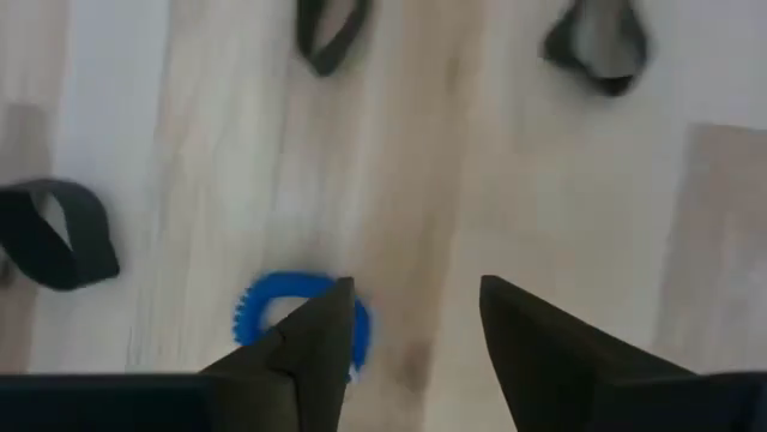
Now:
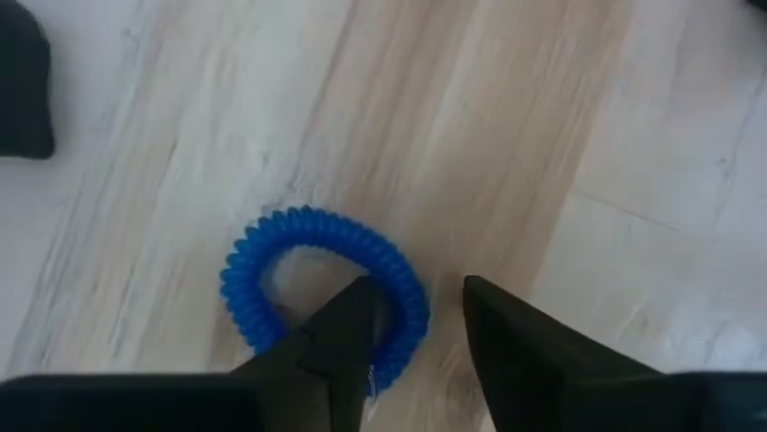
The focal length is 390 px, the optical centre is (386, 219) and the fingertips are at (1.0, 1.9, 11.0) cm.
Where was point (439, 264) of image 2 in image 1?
[374, 294]
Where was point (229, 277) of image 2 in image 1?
[238, 329]
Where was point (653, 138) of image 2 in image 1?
[506, 179]
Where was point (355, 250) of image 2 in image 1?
[314, 292]
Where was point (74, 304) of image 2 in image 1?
[150, 364]
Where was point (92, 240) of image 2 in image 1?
[153, 320]
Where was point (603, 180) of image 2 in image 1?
[476, 214]
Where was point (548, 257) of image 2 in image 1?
[448, 277]
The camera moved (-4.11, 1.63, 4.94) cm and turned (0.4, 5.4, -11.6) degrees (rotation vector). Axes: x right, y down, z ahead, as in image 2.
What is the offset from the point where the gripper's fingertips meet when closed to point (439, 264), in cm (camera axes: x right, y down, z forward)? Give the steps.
Same point in image 1: (374, 294)
Lens distortion: small
Without the rotation = (374, 294) rotated by (-0.4, -5.4, 11.6) degrees = (322, 290)
Shift in x = 322 - 439 = -117 px
Pixels from centre = 322 - 386 = -64 px
Depth = (focal length × move right - pixels from centre × move ahead) / shift = (390 × (-4.11) - (-64) × 4.94) / (-117) = (-1602.9 - (-316.16)) / (-117) = -1286.74 / (-117) = 11.0 cm
Right of the camera = (x - centre x) × depth / focal length = (439 - 386) × 11.0 / 390 = 1.5 cm
Down from the camera = (y - centre y) × depth / focal length = (264 - 219) × 11.0 / 390 = 1.3 cm
From the fingertips = (right, down, depth) - fingertips = (1.5, 1.3, 11.0) - (1.0, 1.9, 11.0) = (0.5, -0.6, 0.0) cm
Between the fingers? yes
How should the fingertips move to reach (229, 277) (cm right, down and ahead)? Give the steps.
Same point in image 1: (238, 329)
Lens distortion: small
Without the rotation = (238, 329) rotated by (-0.4, -5.4, 11.6) degrees = (173, 300)
Shift in x = 173 - 229 = -56 px
Pixels from centre = 173 - 386 = -213 px
Depth = (focal length × move right - pixels from centre × move ahead) / shift = (390 × (-4.11) - (-213) × 4.94) / (-56) = (-1602.9 - (-1052.22)) / (-56) = -550.68 / (-56) = 9.8 cm
Right of the camera = (x - centre x) × depth / focal length = (229 - 386) × 9.8 / 390 = -3.9 cm
Down from the camera = (y - centre y) × depth / focal length = (277 - 219) × 9.8 / 390 = 1.5 cm
From the fingertips = (right, down, depth) - fingertips = (-3.9, 1.5, 9.8) - (1.0, 1.9, 11.0) = (-4.9, -0.4, -1.2) cm
Between the fingers? maybe
